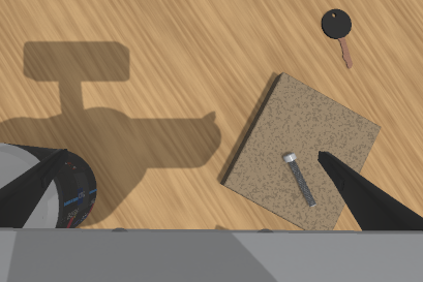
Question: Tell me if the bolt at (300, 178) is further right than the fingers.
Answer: Yes

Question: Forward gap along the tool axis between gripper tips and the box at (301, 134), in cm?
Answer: 14.0 centimetres

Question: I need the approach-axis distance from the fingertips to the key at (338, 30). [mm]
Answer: 202 millimetres

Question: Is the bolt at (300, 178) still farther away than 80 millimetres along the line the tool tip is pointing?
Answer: Yes

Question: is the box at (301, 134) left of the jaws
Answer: No

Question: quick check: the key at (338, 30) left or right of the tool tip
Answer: Right

